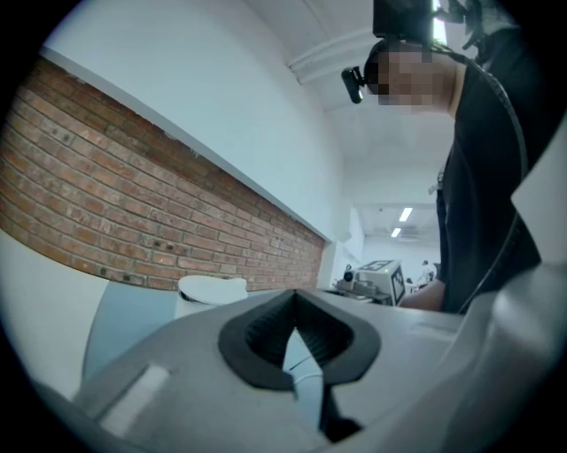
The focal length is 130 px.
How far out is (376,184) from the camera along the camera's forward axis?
1900 mm

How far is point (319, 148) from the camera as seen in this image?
1.39m

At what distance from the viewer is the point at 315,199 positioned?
52.69 inches

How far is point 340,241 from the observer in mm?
2022

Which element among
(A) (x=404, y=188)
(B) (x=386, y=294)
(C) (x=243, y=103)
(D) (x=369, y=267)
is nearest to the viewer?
(B) (x=386, y=294)

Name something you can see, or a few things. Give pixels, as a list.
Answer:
- kettle [211, 295]

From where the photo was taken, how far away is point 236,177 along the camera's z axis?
2.258 ft

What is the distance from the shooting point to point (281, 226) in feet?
3.66

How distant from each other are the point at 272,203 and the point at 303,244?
0.64 meters

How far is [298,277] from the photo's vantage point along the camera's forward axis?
1385 mm

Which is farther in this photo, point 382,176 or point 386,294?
point 382,176

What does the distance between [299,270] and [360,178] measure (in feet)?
6.10

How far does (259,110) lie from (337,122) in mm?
1636

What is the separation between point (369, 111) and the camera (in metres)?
1.40

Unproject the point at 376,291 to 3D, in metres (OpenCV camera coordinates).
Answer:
(0.137, 0.101, 0.164)

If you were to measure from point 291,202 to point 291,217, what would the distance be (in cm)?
25.7

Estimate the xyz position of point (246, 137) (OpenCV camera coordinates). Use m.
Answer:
(-0.208, -0.467, 0.629)

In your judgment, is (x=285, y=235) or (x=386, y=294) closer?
(x=386, y=294)
